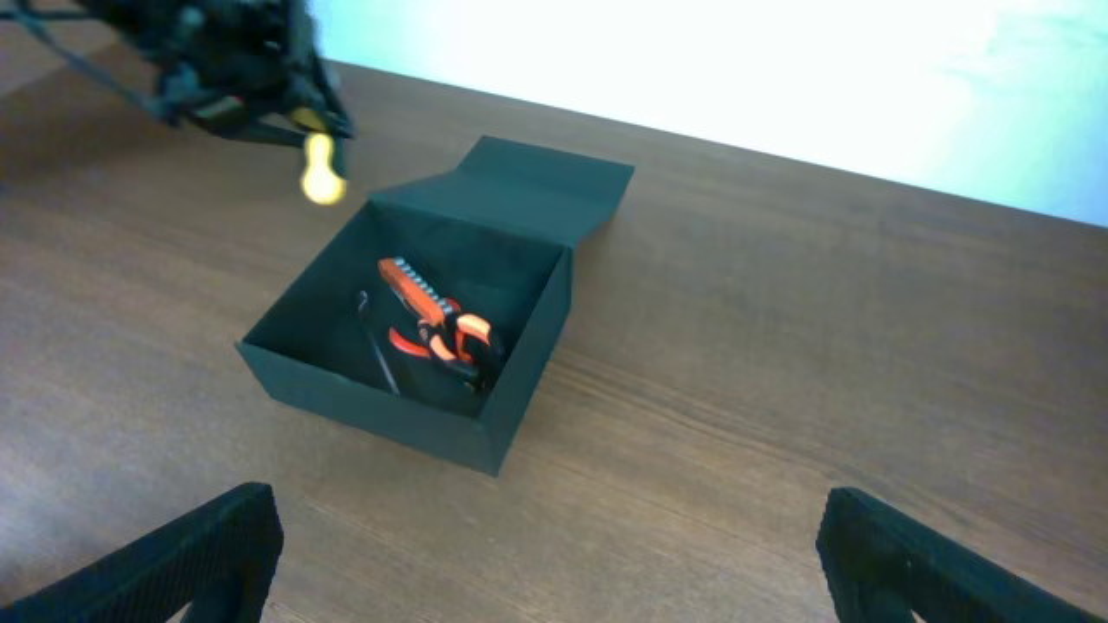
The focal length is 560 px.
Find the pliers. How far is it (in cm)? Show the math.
Pixel: (459, 345)
Endpoints: (411, 355), (452, 299)
Size in pixels = √((452 - 411)² + (355 - 299)²) = 69 px
Real size ≈ 6.0 cm
Distance = focal length × real size / size in pixels = 560 × 6.0 / 69 = 48.7 cm
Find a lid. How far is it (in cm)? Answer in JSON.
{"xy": [537, 191], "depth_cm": 65.4}
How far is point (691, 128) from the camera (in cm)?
72.3
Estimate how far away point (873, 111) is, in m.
0.623
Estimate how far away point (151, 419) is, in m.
0.457
